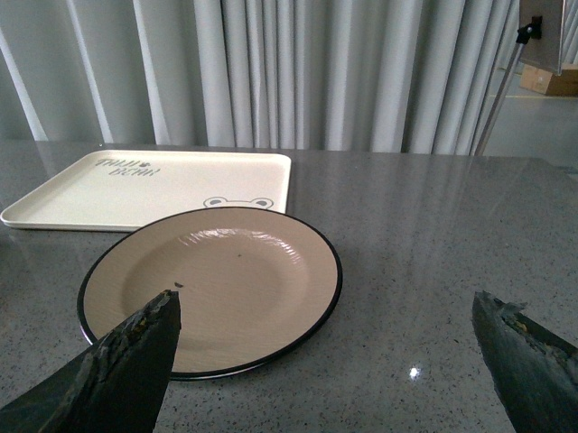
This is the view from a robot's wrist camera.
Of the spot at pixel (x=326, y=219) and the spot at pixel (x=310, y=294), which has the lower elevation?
The spot at pixel (x=326, y=219) is lower.
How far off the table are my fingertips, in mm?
The drop is 173 mm.
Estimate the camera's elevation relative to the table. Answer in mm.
The camera is at 243 mm.
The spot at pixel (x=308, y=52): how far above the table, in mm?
Its height is 182 mm.
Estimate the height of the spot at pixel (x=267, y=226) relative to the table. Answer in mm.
It's 40 mm up.
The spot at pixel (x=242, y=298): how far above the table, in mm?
Its height is 17 mm.
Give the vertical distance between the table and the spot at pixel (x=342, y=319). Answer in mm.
It's 0 mm up.
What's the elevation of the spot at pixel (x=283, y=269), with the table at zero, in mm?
Its height is 24 mm.
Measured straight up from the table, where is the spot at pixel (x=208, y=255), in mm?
Its height is 22 mm.
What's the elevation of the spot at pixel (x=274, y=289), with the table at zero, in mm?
It's 19 mm up.
